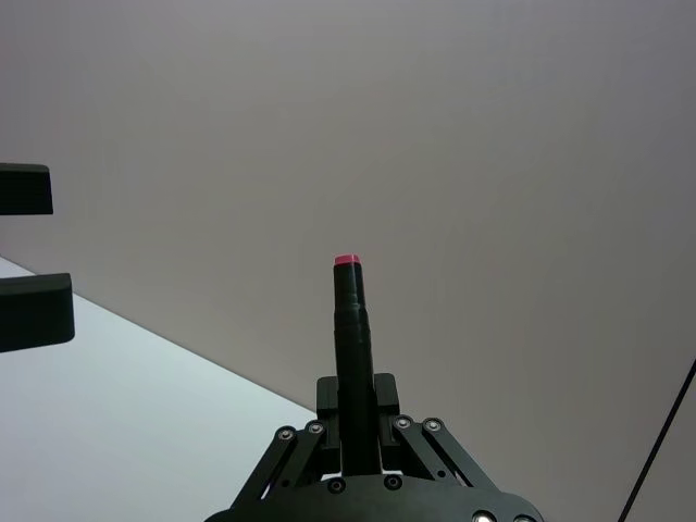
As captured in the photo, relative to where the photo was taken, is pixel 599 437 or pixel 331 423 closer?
pixel 331 423

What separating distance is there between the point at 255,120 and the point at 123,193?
0.25 metres

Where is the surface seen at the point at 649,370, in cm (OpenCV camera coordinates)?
(26.2, 9.3, 36.4)

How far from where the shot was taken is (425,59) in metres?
0.40

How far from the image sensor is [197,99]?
518 millimetres

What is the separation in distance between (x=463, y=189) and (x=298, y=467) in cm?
33.2

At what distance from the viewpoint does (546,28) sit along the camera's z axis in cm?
35.3

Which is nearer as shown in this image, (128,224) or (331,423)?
(331,423)

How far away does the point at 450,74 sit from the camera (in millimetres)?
392

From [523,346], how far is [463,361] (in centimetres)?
6.1

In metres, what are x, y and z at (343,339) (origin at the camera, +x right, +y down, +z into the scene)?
(-0.001, 0.029, 0.161)

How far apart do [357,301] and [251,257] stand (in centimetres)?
37.9

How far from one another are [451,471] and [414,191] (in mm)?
331

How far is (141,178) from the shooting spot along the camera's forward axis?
58.0 centimetres

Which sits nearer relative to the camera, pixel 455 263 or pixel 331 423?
pixel 331 423

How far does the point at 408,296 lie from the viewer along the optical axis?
0.45m

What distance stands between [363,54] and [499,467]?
17.33 inches

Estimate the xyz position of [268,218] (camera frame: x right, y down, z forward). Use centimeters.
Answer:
(-9.0, -5.1, 50.5)

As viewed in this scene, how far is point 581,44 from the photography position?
0.34 metres

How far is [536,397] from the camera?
0.41m

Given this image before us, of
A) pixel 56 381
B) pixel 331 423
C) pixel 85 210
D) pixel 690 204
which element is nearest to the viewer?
pixel 331 423

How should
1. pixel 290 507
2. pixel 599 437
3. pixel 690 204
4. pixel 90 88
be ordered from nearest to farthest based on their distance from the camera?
1. pixel 290 507
2. pixel 690 204
3. pixel 599 437
4. pixel 90 88

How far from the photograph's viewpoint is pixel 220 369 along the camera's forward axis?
56.5 centimetres
